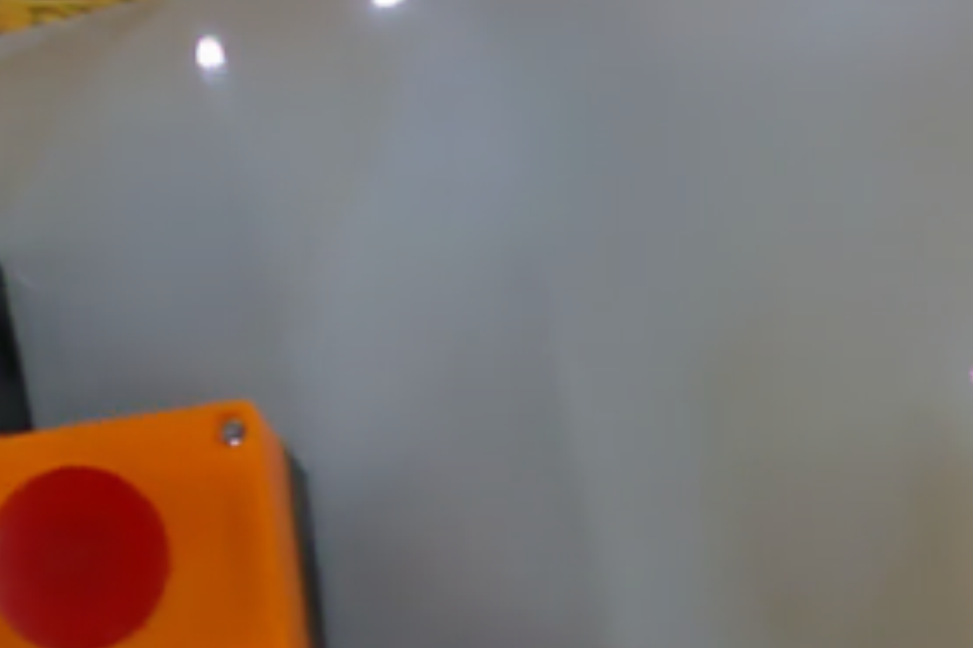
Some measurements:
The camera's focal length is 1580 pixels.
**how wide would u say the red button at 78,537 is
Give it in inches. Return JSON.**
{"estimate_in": 1.5}

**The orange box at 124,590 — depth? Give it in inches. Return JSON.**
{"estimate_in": 13.0}

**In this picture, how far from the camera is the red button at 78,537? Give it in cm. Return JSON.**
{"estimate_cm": 33.2}

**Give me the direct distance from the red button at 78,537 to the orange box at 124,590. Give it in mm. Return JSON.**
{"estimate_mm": 15}

